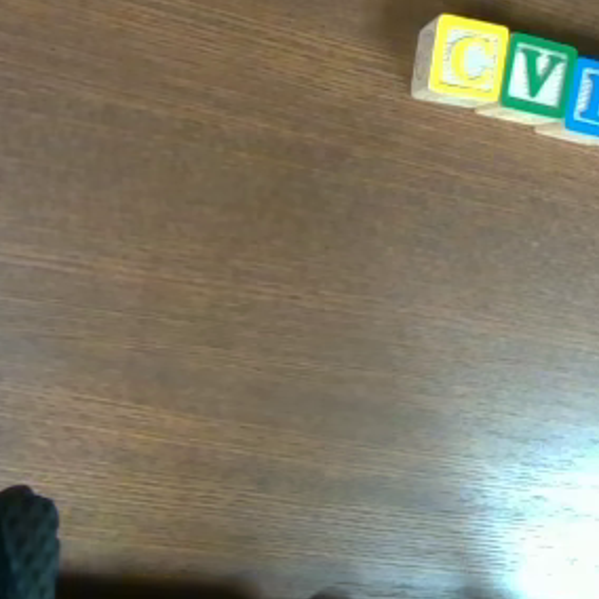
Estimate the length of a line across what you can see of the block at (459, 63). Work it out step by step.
Physical size: about 3.3 cm
Edge pixels: (453, 105), (466, 19)
Apparent size = sqrt((466 - 453)^2 + (105 - 19)^2) = 87 px
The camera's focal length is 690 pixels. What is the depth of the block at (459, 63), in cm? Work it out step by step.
Depth = focal length * physical size / apparent size = 690 * 3.3 / 87 = 26.2 cm
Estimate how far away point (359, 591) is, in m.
0.329
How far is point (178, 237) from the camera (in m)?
0.286
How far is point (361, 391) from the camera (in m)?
0.314
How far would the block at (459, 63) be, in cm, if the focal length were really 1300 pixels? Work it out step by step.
Depth = focal length * physical size / apparent size = 1300 * 3.3 / 87 = 49.3 cm
